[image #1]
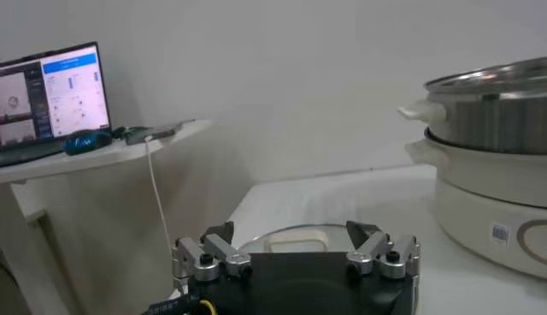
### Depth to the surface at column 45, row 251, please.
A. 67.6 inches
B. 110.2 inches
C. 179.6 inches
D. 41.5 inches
D. 41.5 inches

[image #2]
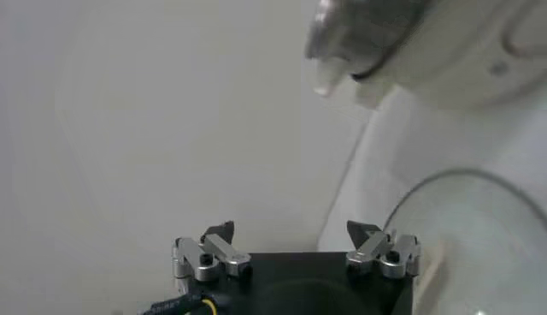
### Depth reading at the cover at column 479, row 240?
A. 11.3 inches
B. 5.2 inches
A. 11.3 inches

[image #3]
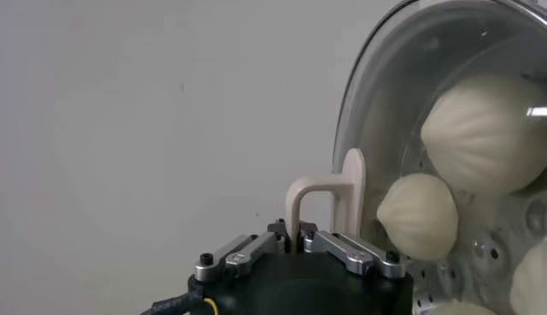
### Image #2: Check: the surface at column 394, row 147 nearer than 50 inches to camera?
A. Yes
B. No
A. Yes

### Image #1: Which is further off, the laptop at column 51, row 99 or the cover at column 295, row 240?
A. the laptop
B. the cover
A. the laptop

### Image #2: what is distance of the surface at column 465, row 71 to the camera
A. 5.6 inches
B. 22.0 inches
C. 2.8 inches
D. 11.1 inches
D. 11.1 inches

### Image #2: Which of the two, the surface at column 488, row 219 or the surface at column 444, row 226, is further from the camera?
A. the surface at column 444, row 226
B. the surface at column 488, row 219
A. the surface at column 444, row 226

